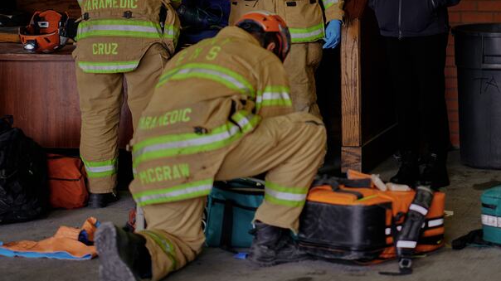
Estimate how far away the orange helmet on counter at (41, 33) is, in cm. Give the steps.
Edges: (19, 37), (68, 37)
Actual size ≈ 31.9 cm
Size in the image = 68 - 19 = 49 px
Focal length ≈ 940 px
Depth = focal length * actual size / size in the image = 940 * 31.9 / 49 = 612.0 cm
